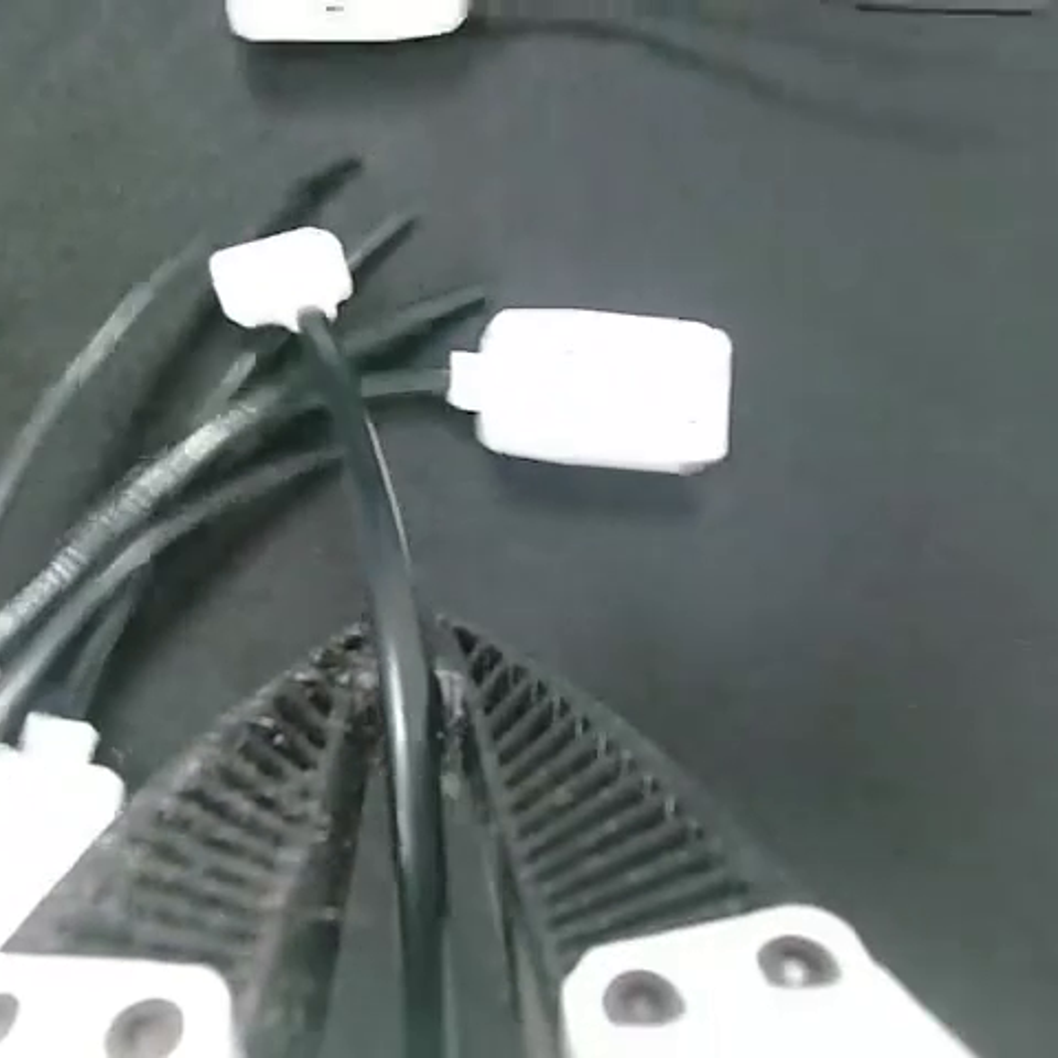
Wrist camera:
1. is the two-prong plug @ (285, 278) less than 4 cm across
Yes.
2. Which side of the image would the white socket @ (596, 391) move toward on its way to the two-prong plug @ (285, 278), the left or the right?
Left.
